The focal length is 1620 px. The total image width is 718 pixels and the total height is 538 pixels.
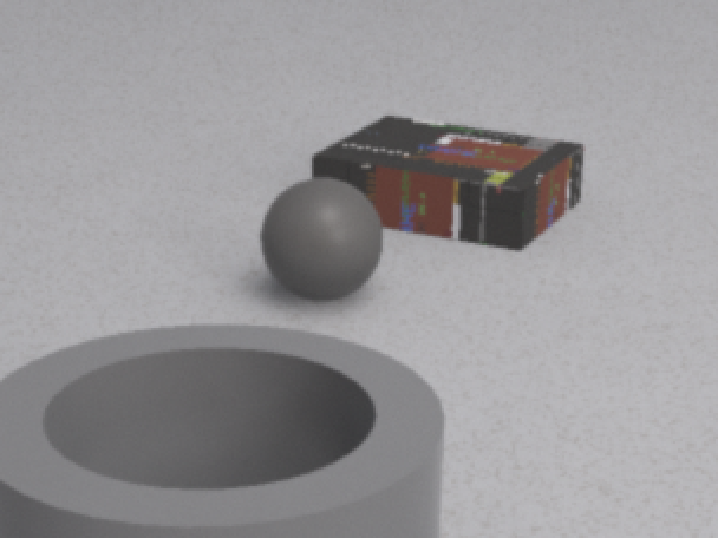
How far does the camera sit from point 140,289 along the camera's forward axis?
1.903 ft

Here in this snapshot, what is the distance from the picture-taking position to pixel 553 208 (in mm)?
651

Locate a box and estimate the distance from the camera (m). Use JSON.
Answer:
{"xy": [459, 180], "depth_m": 0.626}

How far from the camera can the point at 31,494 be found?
33.5 centimetres

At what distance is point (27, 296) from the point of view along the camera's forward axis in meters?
0.572

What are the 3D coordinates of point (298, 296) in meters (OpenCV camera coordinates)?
(-0.021, 0.010, 0.565)

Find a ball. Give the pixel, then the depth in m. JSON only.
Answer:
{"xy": [322, 239], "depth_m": 0.547}

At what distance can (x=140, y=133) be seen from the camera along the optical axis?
2.528 ft

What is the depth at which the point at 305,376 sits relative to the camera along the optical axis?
0.405 m

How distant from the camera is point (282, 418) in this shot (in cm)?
41.2

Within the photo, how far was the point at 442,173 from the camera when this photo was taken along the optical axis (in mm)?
630
